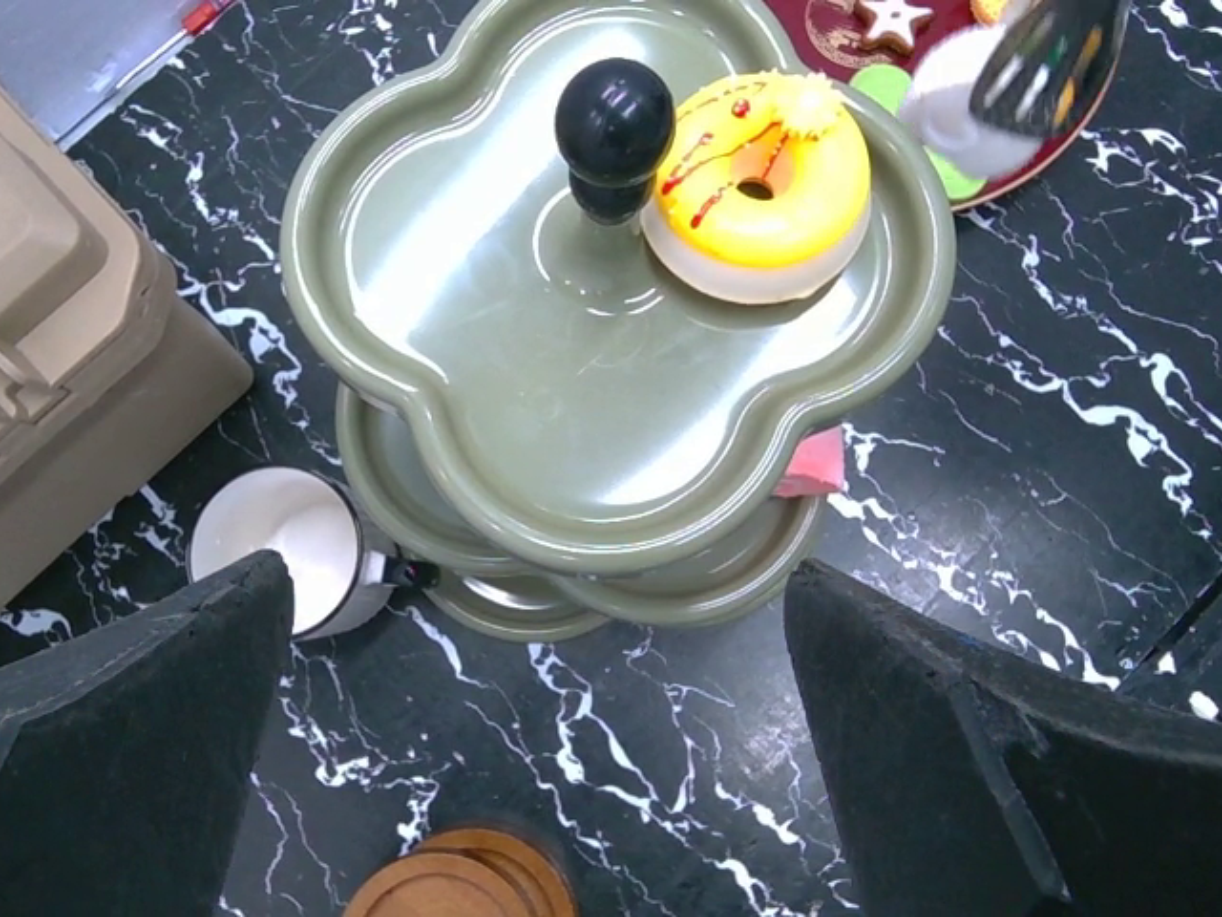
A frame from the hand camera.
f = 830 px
- depth to the black knob @ (615, 106): 7.4 inches
- the black knob @ (615, 106) real width: 1.0 inches
- the white mug @ (279, 511) z-depth: 15.9 inches
